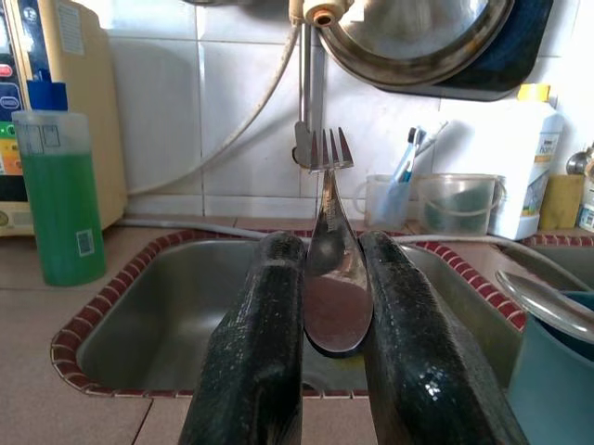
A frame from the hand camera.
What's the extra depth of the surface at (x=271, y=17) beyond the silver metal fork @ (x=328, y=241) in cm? 45.0 cm
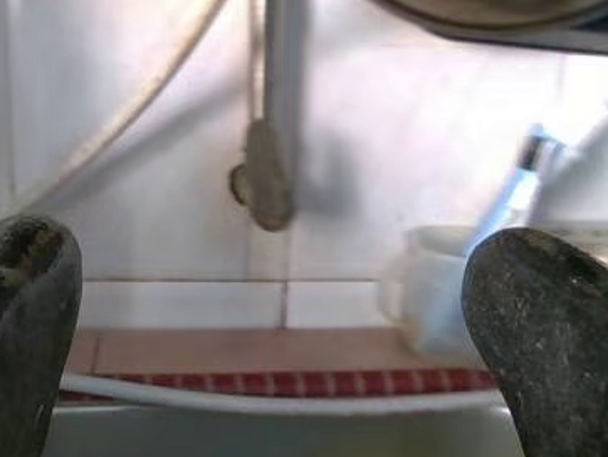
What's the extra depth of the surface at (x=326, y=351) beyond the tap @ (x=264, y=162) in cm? 8.7 cm
